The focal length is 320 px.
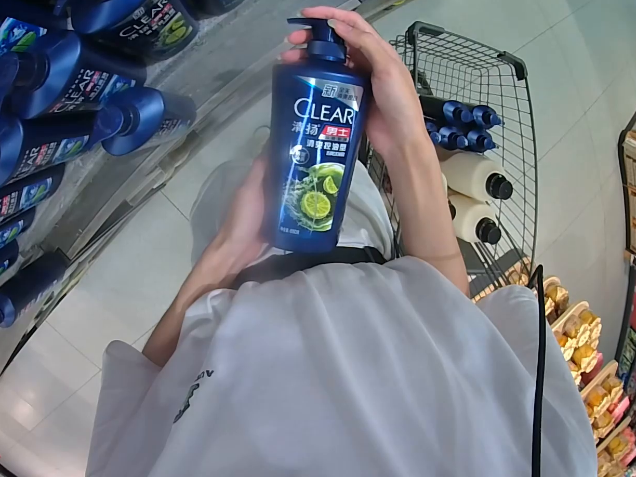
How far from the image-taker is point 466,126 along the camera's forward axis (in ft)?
2.544

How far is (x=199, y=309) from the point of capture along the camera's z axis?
316mm

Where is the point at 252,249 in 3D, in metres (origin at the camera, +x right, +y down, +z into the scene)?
(-0.073, 0.012, 0.352)

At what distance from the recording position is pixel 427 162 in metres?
0.282

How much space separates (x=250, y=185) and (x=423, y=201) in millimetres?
172

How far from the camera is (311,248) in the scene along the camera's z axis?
346mm

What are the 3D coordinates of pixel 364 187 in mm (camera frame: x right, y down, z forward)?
(78, -83, 517)

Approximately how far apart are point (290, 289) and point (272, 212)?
8.0 cm

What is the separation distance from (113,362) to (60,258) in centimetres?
33.8

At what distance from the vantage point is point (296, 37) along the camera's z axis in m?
0.250

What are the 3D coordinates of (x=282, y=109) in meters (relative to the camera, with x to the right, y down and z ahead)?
(-0.028, -0.114, 0.264)

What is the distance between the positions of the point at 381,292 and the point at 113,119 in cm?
30.5

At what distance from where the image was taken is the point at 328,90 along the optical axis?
0.809 ft

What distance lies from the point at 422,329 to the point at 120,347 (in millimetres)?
360

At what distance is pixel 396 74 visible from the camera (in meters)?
0.232

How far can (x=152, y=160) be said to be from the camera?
1.551ft

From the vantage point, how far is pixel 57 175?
343mm

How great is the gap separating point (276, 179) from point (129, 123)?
6.32 inches
